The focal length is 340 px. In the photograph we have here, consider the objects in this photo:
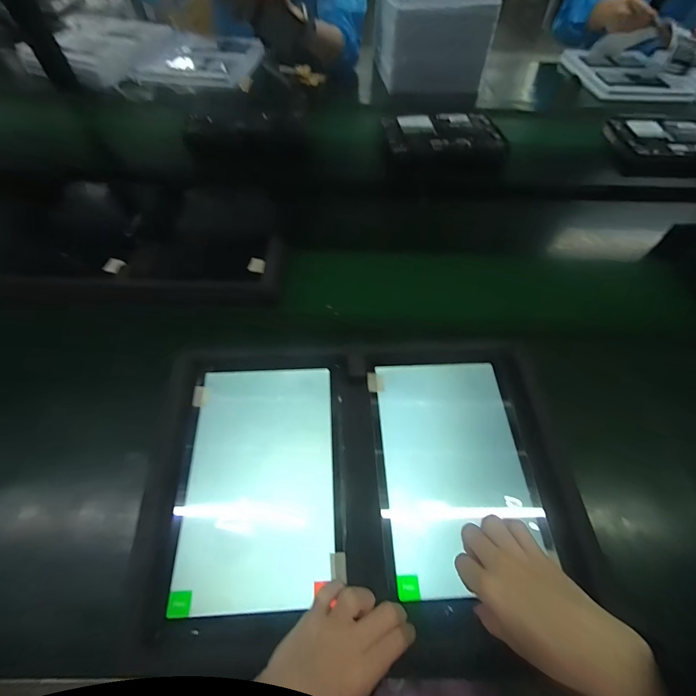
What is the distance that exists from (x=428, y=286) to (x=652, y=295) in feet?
1.37

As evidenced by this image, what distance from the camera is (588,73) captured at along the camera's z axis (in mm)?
939

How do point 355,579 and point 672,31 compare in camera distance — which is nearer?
point 355,579

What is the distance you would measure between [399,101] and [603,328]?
751 mm

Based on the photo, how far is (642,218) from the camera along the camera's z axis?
0.69 meters

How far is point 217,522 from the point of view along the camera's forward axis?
0.34 m

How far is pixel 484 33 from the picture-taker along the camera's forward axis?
80.2cm

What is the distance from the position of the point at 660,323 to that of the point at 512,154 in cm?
55.9

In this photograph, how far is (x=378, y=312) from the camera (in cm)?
58.9

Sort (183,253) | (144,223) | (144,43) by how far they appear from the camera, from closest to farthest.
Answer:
(183,253) → (144,223) → (144,43)

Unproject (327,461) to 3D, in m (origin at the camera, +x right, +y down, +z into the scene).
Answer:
(-0.023, 0.122, 0.371)

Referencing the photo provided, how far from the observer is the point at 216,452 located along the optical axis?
14.61 inches

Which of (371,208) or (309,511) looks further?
(371,208)

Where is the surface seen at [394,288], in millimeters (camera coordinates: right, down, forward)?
(77, -99, 576)

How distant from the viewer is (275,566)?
12.88 inches

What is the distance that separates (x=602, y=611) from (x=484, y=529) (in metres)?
0.09

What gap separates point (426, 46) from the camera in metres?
0.83

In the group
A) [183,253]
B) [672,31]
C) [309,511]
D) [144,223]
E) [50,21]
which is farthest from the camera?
[50,21]

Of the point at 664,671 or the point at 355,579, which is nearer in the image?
the point at 664,671

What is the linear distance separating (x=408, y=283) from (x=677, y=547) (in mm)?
443

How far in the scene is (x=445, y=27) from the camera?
799 mm

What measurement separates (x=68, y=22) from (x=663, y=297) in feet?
5.78

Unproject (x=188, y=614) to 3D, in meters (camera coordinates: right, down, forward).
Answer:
(-0.140, 0.235, 0.301)
